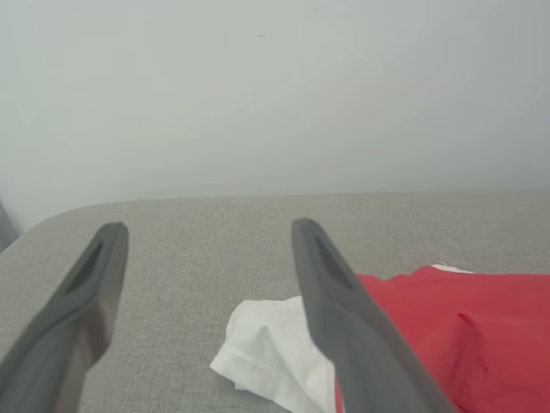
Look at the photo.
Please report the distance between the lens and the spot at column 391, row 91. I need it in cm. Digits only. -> 60.4
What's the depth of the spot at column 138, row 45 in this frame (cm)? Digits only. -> 60.1
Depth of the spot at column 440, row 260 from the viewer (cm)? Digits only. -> 35.4
